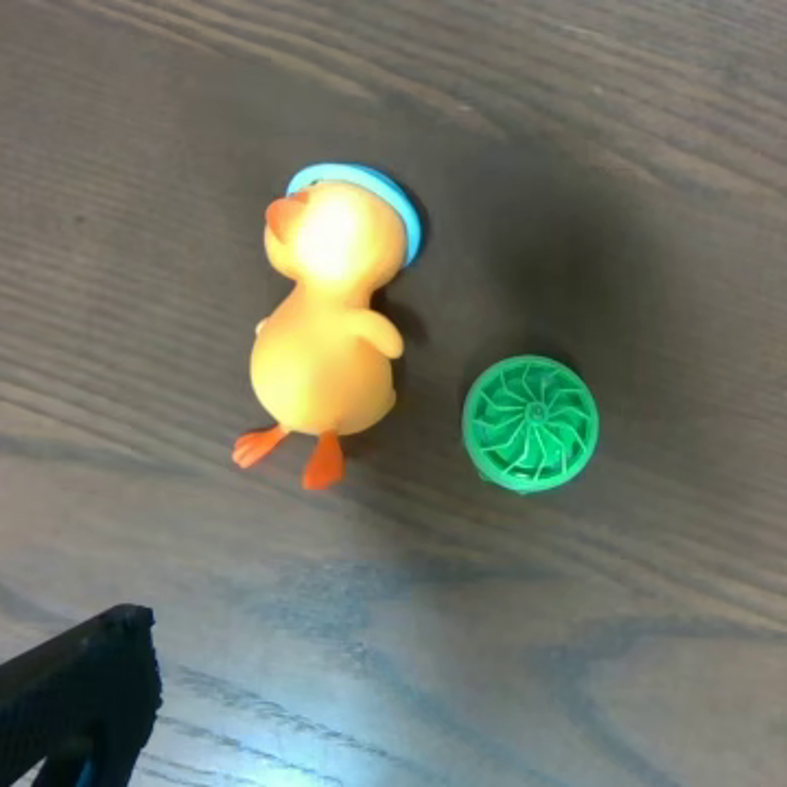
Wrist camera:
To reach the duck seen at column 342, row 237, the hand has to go left.
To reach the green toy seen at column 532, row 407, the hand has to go right.
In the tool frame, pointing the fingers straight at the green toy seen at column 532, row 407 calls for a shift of 1.8 cm to the right and 4.9 cm down.
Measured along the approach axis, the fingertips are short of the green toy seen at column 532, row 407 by 16.5 cm.
